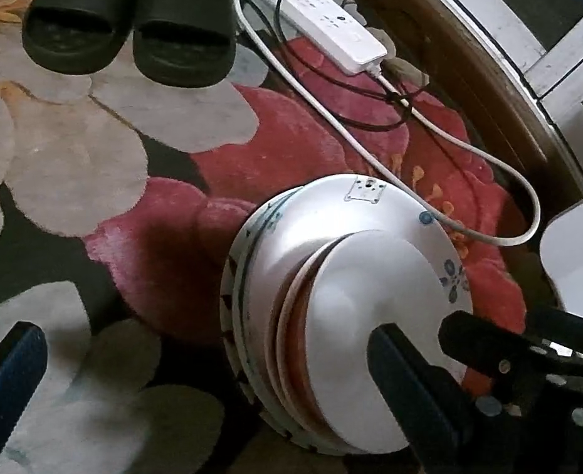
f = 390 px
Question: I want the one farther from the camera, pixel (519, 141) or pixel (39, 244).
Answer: Pixel (519, 141) lies farther out.

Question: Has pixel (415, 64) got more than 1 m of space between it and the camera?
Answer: No

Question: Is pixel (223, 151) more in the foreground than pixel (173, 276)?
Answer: No

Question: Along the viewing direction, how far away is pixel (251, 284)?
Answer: Looks like 0.209 m.

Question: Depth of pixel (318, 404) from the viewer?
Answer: 0.172 m from the camera.

